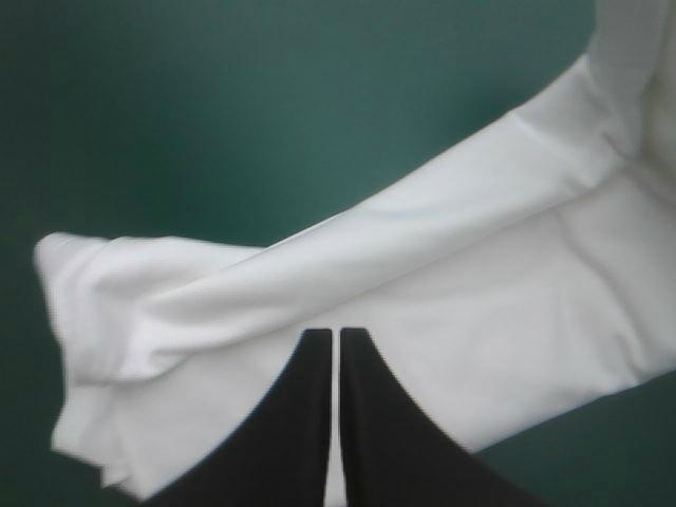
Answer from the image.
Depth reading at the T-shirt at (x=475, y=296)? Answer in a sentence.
The depth is 27.1 cm.
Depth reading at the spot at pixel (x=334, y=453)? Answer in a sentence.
The depth is 28.7 cm.
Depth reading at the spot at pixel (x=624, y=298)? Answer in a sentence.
The depth is 27.7 cm.
